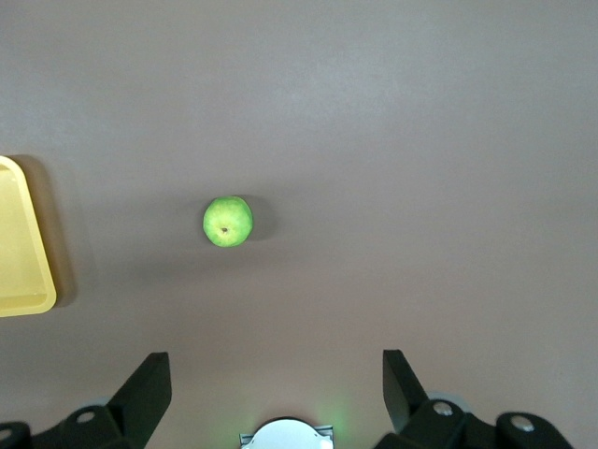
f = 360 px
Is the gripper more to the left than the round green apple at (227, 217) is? No.
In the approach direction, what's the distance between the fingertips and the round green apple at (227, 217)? Close to 0.384 meters.
